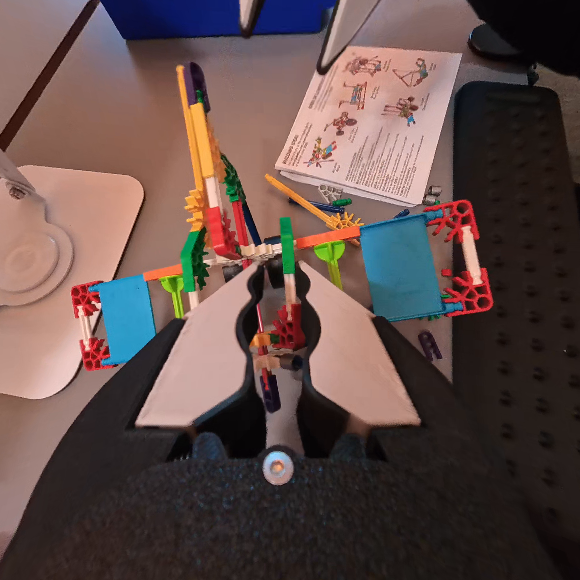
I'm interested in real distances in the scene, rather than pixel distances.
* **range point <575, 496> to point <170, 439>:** 10 in
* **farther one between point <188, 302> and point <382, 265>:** Point <188, 302>
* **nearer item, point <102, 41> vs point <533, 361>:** Point <533, 361>
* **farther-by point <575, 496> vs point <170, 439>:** 5 in
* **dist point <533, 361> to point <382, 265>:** 6 in
